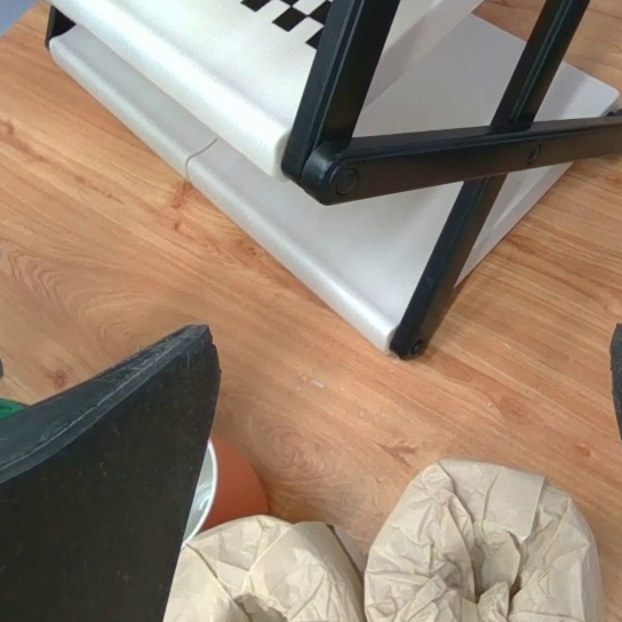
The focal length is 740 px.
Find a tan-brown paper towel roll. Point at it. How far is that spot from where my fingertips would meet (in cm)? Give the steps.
Where the fingertips would meet: pixel (411, 339), depth ~ 14.9 cm
Tan-brown paper towel roll: pixel (483, 579), depth ~ 32.7 cm
Forward = object depth - fingertip depth = 32.7 - 14.9 = 17.8 cm
Right of the fingertips ~ 3.1 cm
Down from the fingertips ~ 12.7 cm
Total distance = sqrt(forward**2 + right**2 + down**2) = sqrt(17.8**2 + 3.1**2 + 12.7**2) = 22.1 cm
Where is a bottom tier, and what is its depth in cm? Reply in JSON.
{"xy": [356, 247], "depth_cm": 50.7}
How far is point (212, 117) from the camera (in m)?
0.32
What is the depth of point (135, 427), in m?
0.11
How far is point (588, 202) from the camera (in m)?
0.52
